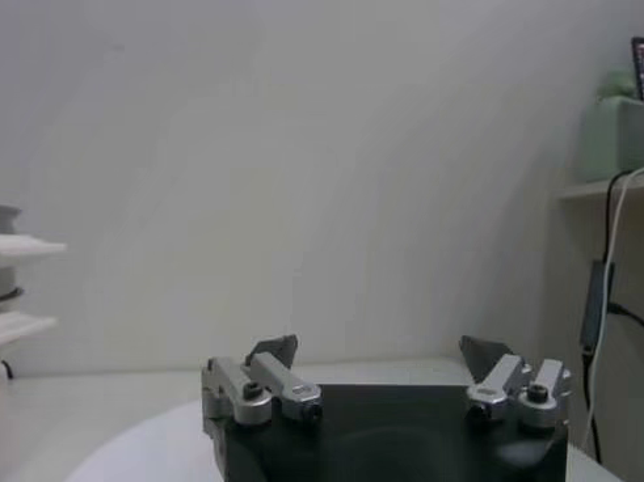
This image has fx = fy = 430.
**Question:** For this image, determine the depth of point (47,355).
[1] 21.3 cm
[2] 63.3 cm
[3] 36.7 cm
[4] 109.1 cm
**Answer:** [2]

**Question:** For this image, determine the depth of point (244,294).
[1] 287.6 cm
[2] 597.5 cm
[3] 66.6 cm
[4] 138.4 cm
**Answer:** [3]

**Question:** For this image, determine the depth of point (230,131).
[1] 65.4 cm
[2] 102.6 cm
**Answer:** [1]

**Question:** For this image, determine the depth of point (603,288).
[1] 21.5 cm
[2] 55.0 cm
[3] 34.4 cm
**Answer:** [2]

**Question:** For this image, determine the depth of point (104,387).
[1] 120.8 cm
[2] 58.7 cm
[3] 28.6 cm
[4] 248.3 cm
**Answer:** [2]

**Question:** For this image, determine the depth of point (360,34).
[1] 40.6 cm
[2] 112.2 cm
[3] 67.5 cm
**Answer:** [3]

